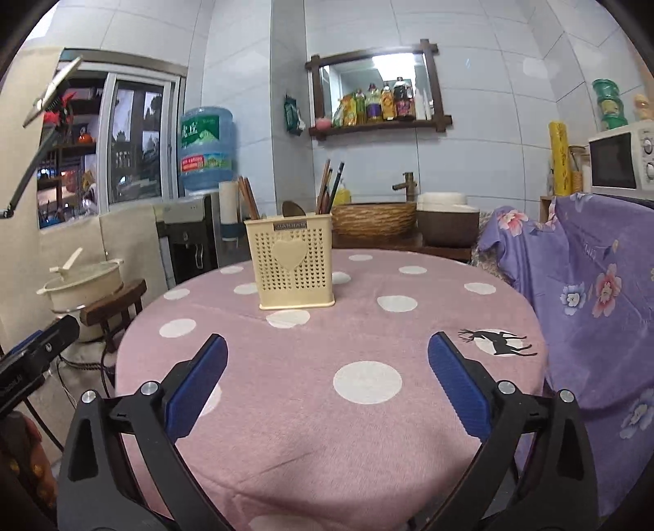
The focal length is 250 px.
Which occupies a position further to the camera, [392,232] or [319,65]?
[319,65]

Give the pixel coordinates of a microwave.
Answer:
(621,159)

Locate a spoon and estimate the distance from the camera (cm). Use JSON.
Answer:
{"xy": [292, 209], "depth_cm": 42.3}

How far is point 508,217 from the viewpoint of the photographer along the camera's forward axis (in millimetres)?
697

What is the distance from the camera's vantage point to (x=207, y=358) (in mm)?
87

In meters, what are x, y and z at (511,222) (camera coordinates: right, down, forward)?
(0.619, -0.140, 0.677)

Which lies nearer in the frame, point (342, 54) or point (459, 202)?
point (459, 202)

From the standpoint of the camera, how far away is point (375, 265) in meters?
0.65

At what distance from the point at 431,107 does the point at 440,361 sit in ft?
4.33

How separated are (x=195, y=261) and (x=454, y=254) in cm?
106.1

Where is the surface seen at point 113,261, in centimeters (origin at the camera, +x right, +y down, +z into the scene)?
(-71.4, -0.9, 61.0)

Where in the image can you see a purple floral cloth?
[589,294]

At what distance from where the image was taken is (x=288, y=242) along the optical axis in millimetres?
392

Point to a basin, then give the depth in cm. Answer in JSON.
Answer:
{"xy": [374, 219], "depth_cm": 90.1}

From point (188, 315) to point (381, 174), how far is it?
3.748 feet

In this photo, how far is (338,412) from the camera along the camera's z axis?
7.77 inches

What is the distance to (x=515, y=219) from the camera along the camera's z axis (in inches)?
26.43

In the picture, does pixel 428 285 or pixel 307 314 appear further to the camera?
pixel 428 285

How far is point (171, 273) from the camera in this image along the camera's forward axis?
1067 mm

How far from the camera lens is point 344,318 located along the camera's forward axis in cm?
37.6

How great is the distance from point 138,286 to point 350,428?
2.129ft
